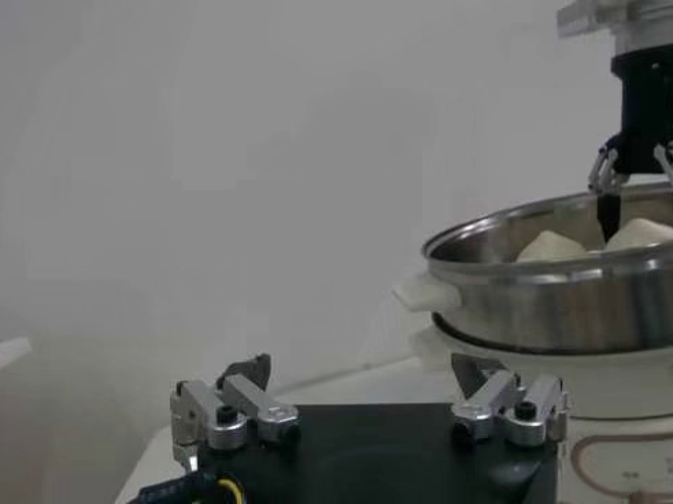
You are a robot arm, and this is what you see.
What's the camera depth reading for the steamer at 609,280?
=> 12.3 inches
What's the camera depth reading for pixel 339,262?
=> 28.6 inches
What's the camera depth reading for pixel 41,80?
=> 25.6 inches
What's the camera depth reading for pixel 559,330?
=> 13.1 inches
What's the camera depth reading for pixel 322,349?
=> 29.5 inches
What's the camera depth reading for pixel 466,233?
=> 21.0 inches
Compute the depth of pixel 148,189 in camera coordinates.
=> 27.0 inches
